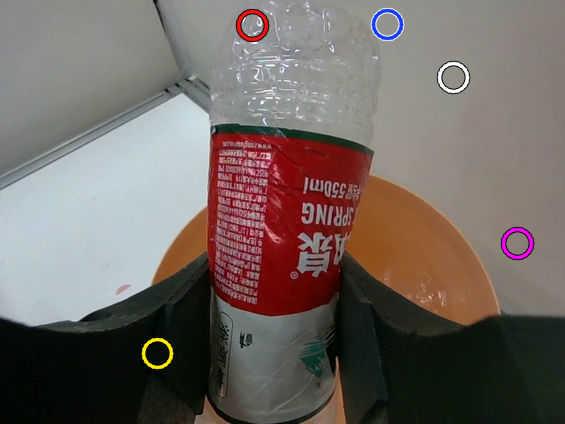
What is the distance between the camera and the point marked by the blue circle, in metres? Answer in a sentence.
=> It's 0.336 metres away.
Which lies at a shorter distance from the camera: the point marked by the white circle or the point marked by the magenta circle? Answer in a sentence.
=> That would be the point marked by the white circle.
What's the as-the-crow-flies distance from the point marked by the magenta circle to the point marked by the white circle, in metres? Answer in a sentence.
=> The distance is about 0.194 metres.
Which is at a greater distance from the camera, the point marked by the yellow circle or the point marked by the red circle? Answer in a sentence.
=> I think the point marked by the red circle.
